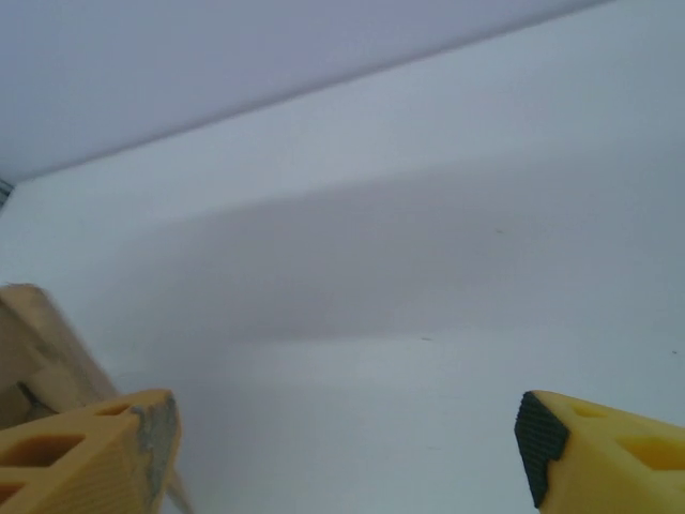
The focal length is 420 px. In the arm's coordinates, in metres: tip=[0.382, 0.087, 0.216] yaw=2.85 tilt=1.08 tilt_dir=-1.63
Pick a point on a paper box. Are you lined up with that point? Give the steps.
Paper box: pixel (27, 344)
Going straight down, the gripper lands at: (485, 482)
Offset right in the image ≈ -0.166 m
Offset up in the image ≈ 0.049 m
Image right, in the arm's axes = (cos(yaw), sin(yaw)) = (cos(2.85), sin(2.85)) = (-0.958, 0.287)
Image up, in the arm's axes = (-sin(yaw), cos(yaw)) = (-0.287, -0.958)
Move = offset right · image right + offset up · image up = -0.166 · (-0.958, 0.287) + 0.049 · (-0.287, -0.958) = (0.145, -0.095) m
New position = tip + move = (0.382, 0.087) + (0.145, -0.095) = (0.527, -0.008) m
Length of the move = √(0.145² + (-0.095)²) = 0.173 m
Lined up (within 0.02 m)? 0.173 ≥ 0.02, so no
